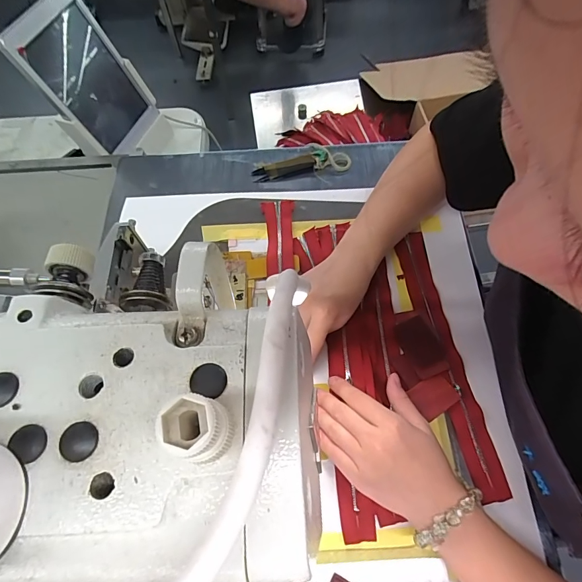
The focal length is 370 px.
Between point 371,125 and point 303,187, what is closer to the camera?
point 303,187

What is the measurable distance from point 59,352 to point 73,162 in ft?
1.714

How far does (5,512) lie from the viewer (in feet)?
0.337

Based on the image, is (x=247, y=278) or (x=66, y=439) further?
(x=247, y=278)

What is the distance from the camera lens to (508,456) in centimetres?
35.0

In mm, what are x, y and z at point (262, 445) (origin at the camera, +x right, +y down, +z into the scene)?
(-8, 45, 105)

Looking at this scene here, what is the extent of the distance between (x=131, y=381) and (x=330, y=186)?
0.423 meters

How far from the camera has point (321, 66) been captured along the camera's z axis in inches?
73.96

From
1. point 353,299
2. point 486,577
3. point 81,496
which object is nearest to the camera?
point 81,496

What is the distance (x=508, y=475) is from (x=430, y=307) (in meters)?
0.176

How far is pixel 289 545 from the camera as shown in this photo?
0.114 meters

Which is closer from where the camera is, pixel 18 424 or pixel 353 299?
pixel 18 424

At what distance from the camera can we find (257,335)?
136 millimetres

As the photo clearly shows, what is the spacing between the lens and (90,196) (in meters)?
0.542

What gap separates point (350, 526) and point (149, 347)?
0.952 ft

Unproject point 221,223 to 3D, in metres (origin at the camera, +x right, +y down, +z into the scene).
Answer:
(-0.088, -0.086, 0.474)

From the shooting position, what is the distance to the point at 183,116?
731 millimetres

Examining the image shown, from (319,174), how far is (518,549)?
1.462ft

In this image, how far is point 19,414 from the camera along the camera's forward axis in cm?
12.2

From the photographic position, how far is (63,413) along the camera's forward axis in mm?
122

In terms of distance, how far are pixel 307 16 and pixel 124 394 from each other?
7.106ft

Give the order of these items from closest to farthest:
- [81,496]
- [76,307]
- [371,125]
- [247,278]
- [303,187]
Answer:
1. [81,496]
2. [76,307]
3. [247,278]
4. [303,187]
5. [371,125]

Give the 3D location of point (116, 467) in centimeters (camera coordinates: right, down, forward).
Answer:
(-5.5, 5.6, 11.4)
